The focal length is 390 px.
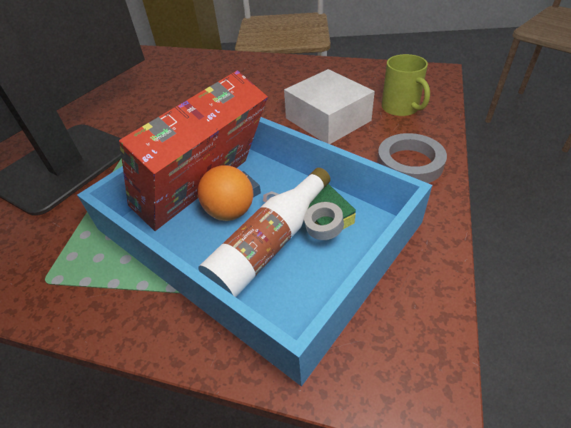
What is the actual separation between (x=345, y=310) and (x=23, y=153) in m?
0.717

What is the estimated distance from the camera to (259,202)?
2.084ft

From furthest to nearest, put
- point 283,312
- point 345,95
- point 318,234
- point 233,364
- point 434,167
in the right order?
point 345,95, point 434,167, point 318,234, point 283,312, point 233,364

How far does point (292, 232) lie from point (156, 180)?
0.614 feet

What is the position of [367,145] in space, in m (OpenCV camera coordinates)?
(0.151, -0.126, 0.730)

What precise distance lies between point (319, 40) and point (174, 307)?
1.621 meters

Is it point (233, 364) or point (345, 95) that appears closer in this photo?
point (233, 364)

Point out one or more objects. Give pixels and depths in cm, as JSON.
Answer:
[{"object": "bottle", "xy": [262, 235], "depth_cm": 49.9}, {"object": "box", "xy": [328, 105], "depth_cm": 71.1}]

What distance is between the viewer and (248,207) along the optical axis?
58.6cm

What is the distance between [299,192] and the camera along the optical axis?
0.554m

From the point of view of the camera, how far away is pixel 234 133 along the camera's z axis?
0.571 m

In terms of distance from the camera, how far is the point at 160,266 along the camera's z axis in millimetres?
510

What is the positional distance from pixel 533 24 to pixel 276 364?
2.037 meters

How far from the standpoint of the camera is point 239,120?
553mm

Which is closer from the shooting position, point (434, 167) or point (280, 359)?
point (280, 359)

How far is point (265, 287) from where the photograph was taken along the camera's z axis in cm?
52.4

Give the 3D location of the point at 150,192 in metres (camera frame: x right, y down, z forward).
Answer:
(-0.175, -0.028, 0.511)

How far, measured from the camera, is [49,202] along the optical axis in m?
0.657
